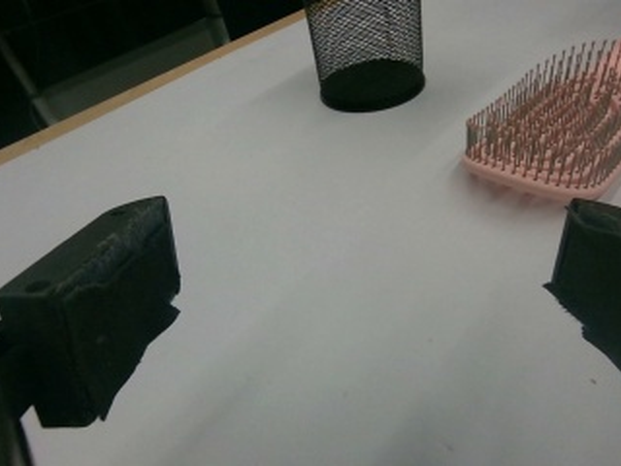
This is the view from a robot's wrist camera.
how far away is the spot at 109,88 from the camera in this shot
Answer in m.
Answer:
1.604
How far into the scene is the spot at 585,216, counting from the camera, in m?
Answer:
0.079
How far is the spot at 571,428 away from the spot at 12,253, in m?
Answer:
0.300
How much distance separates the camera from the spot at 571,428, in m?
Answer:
0.126
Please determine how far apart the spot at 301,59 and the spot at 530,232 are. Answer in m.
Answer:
0.312
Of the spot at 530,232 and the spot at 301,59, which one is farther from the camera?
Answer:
spot at 301,59
